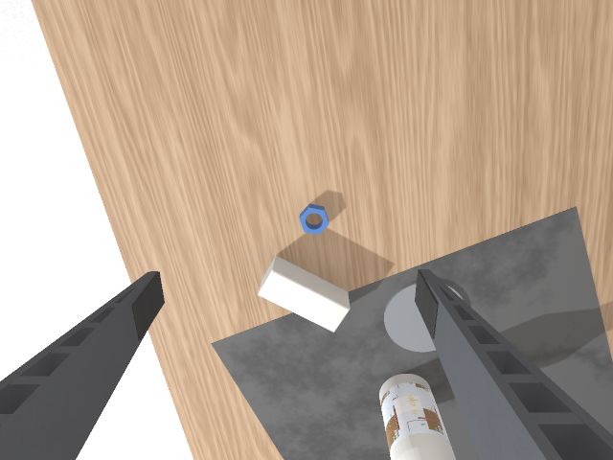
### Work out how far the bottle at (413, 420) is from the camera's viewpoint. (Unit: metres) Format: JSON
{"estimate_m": 0.400}

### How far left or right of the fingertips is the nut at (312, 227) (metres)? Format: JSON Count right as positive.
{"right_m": 0.012}

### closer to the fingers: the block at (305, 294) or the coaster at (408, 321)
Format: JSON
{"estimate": "block"}

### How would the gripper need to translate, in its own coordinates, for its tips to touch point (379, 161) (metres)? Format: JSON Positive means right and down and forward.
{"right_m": 0.075, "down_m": -0.006, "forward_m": 0.229}

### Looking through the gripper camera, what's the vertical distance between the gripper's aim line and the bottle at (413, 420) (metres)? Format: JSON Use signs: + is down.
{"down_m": 0.240}

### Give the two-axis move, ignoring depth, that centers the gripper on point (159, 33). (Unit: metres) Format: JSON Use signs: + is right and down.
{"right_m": -0.122, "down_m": -0.116}

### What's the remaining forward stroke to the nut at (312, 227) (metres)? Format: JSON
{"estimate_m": 0.221}

